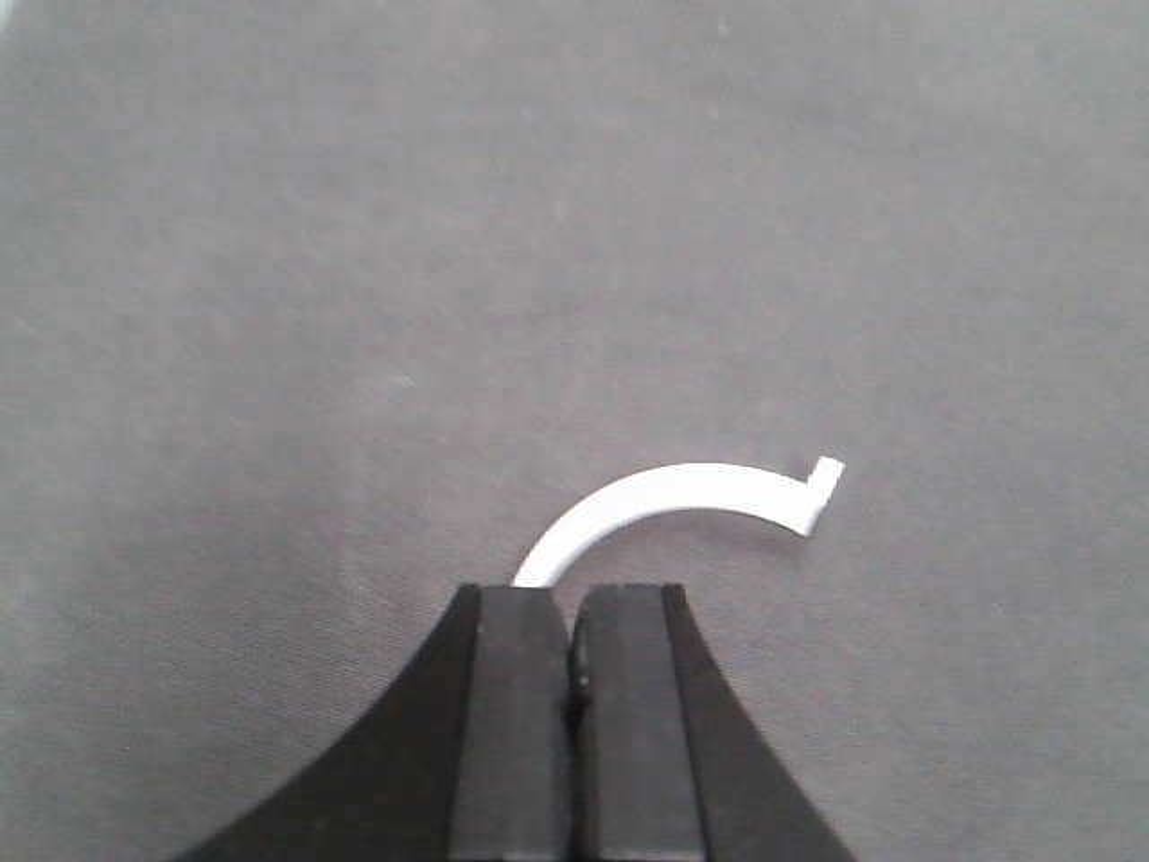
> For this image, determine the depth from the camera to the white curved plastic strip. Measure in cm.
35.5cm
